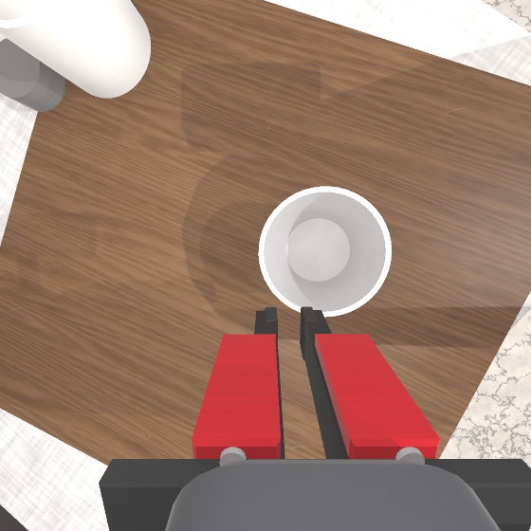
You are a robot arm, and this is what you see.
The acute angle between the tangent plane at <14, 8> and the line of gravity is 0°.
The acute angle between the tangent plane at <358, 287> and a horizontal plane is 85°.
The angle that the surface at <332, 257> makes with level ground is 0°.
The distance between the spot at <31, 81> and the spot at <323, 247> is 0.275 meters.
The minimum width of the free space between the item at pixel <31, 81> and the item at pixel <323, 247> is 0.231 meters.
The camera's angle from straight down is 9°.
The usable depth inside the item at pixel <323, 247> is 0.068 meters.
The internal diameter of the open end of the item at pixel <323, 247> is 0.068 meters.
